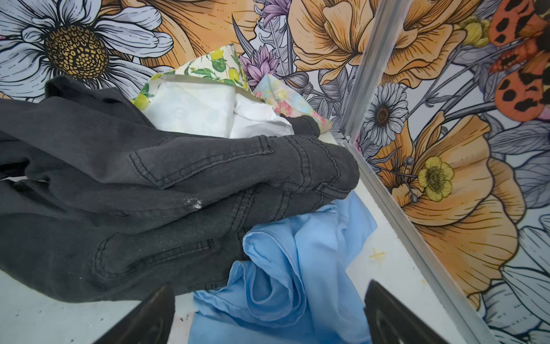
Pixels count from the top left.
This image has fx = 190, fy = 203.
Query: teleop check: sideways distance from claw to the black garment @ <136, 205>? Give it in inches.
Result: Left 4 inches
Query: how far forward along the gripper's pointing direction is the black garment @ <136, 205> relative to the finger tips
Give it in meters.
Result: Approx. 0.07 meters
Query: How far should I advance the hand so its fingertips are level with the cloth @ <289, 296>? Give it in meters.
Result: Approx. 0.04 meters
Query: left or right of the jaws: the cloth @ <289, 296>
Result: Right
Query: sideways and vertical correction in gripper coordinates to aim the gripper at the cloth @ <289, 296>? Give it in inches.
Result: Right 1 inch and down 3 inches
